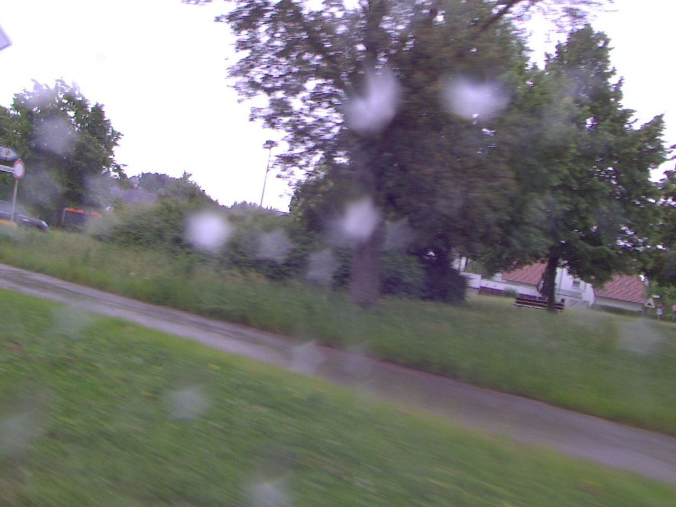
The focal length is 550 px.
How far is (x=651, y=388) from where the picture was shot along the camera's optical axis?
20.9ft

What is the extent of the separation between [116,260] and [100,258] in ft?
1.69

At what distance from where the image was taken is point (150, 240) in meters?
13.3

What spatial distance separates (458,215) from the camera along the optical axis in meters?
9.29

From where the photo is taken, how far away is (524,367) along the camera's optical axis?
6.62 m

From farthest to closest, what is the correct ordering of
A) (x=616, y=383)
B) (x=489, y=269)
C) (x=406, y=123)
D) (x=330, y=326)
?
(x=489, y=269) > (x=406, y=123) > (x=330, y=326) > (x=616, y=383)

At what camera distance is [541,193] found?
14361 millimetres

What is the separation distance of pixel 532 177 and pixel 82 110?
29.6 meters

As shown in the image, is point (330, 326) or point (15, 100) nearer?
point (330, 326)

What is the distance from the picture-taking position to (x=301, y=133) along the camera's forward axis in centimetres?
941

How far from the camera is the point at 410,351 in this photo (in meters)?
7.13

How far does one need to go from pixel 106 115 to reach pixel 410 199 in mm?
30387

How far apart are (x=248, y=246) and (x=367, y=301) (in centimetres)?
452

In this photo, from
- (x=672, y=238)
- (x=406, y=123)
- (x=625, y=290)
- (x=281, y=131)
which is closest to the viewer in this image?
(x=406, y=123)

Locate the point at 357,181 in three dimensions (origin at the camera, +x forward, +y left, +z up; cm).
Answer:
(917, -33, 114)

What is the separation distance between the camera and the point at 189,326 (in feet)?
29.8

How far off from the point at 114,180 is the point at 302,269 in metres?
27.8

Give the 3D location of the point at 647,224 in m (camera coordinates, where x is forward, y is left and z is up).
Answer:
(20.28, -11.36, 1.05)

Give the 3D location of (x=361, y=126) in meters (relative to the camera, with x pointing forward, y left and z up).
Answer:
(8.21, -0.35, 1.82)

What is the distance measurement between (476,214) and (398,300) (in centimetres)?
313

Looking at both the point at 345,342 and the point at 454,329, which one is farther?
the point at 454,329

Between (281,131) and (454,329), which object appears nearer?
(454,329)

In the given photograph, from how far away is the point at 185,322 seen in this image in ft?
25.6
